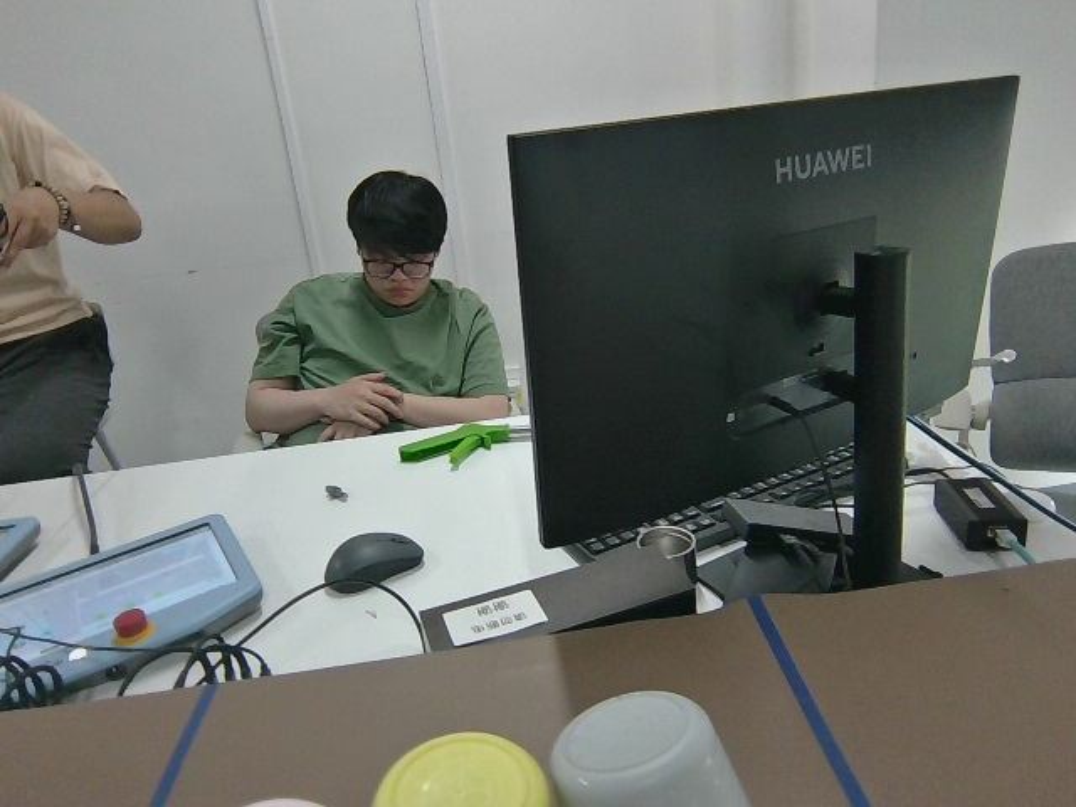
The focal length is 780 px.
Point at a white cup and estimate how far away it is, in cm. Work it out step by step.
Location: (641, 748)
Edge pixels: (553, 748), (722, 748)
Apparent size = 722 - 553 = 169 px
Physical size ~ 5.6 cm
Depth = focal length * physical size / apparent size = 780 * 5.6 / 169 = 25.8 cm
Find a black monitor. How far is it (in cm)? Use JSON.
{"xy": [685, 242], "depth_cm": 57.1}
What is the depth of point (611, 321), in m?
0.566
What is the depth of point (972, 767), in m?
0.423
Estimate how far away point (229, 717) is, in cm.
52.6
